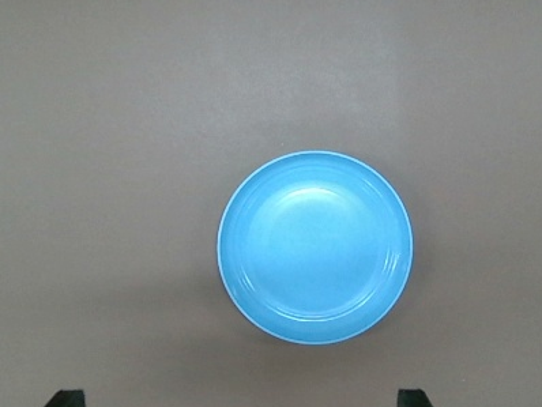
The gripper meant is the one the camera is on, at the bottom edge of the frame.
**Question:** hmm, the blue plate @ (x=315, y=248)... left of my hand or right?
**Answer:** right

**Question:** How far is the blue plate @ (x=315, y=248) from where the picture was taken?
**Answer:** ~21.7 inches

